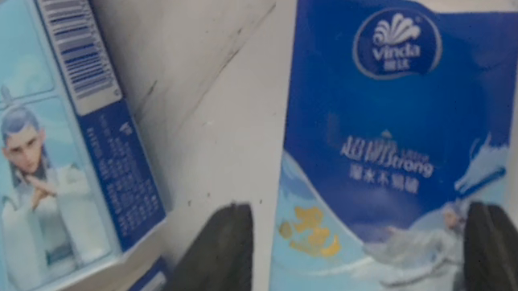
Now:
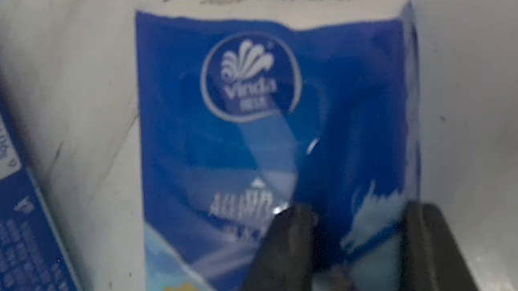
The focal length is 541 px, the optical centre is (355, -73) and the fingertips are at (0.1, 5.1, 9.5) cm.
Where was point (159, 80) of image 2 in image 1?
[317, 38]
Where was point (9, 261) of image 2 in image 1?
[118, 170]
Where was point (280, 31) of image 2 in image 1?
[425, 11]
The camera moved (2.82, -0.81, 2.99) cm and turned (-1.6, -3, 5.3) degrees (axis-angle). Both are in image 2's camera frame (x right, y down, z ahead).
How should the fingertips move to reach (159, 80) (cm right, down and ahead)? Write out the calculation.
In image 1: (317, 38)
Lens distortion: small
Without the rotation = (317, 38) rotated by (1.6, 3, -5.3) degrees = (355, 24)
Disparity in x = 355 - 159 = 196 px
Pixels from centre = 355 - 355 = 0 px
Depth = (focal length * move right - pixels from centre * move ahead) / disparity = (541 * 2.82 - 0 * 2.99) / 196 = (1525.62 - 0) / 196 = 1525.62 / 196 = 7.8 cm
Right of the camera = (x - centre x) * depth / focal length = (159 - 355) * 7.8 / 541 = -2.8 cm
Down from the camera = (y - centre y) * depth / focal length = (80 - (-73)) * 7.8 / 541 = 2.2 cm
From the fingertips = (right, down, depth) - fingertips = (-2.8, 2.2, 7.8) - (0.1, 5.1, 9.5) = (-2.9, -2.9, -1.7) cm
Would closing now pinch that exact spot? no
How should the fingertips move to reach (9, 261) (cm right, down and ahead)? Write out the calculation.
In image 1: (118, 170)
Lens distortion: small
Without the rotation = (118, 170) rotated by (1.6, 3, -5.3) degrees = (175, 166)
Disparity in x = 175 - 9 = 166 px
Pixels from centre = 175 - 355 = -180 px
Depth = (focal length * move right - pixels from centre * move ahead) / disparity = (541 * 2.82 - (-180) * 2.99) / 166 = (1525.62 - (-538.2)) / 166 = 2063.82 / 166 = 12.4 cm
Right of the camera ~ -7.9 cm
Down from the camera ~ 7.1 cm
From the fingertips = (right, down, depth) - fingertips = (-7.9, 7.1, 12.4) - (0.1, 5.1, 9.5) = (-8.0, 2.0, 2.9) cm
Would closing now pinch that exact spot? no
